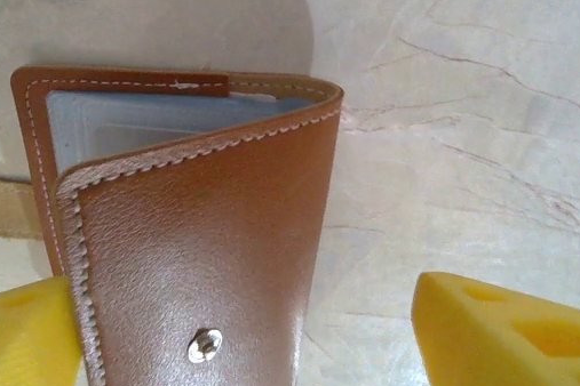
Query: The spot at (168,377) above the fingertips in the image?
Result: No
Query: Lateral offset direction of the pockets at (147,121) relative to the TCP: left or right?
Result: Left
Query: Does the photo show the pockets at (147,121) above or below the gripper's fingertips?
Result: Above
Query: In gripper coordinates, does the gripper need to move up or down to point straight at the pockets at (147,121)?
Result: Up
